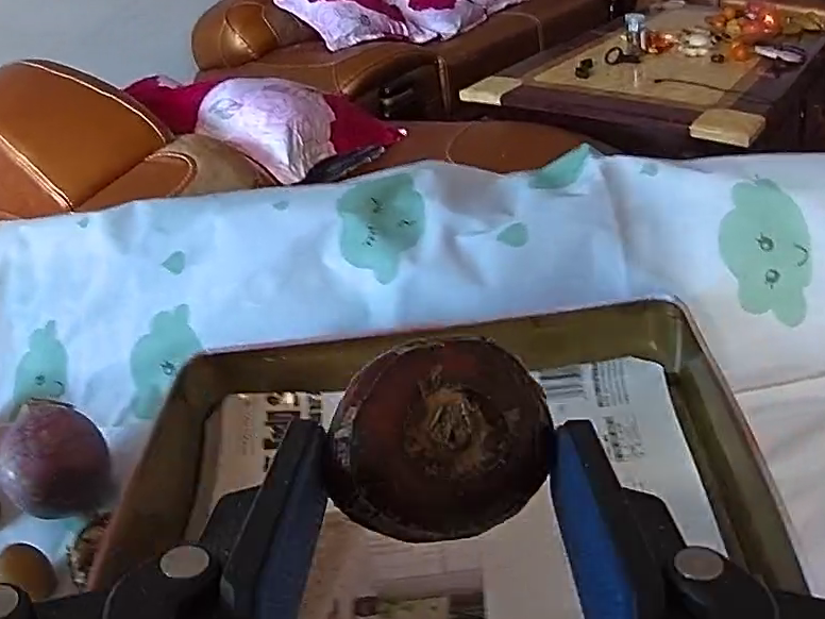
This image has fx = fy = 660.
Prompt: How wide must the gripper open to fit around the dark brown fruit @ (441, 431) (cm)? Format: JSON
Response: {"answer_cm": 4}

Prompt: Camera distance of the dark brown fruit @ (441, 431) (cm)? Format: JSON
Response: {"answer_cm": 11}

